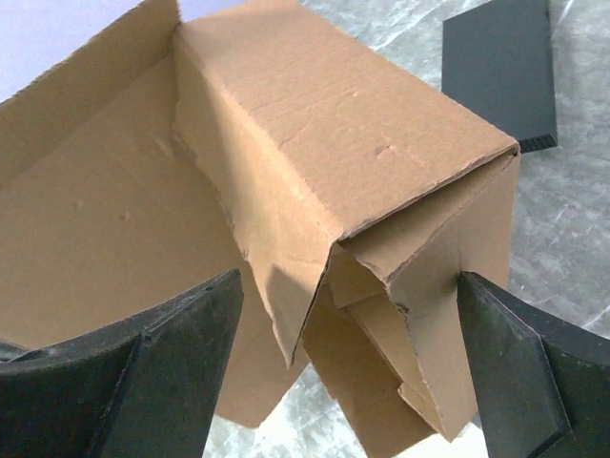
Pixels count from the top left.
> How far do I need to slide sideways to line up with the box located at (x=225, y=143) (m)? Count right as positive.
-0.057
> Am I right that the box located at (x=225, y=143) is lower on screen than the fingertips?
no
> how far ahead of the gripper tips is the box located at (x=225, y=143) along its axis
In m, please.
0.065
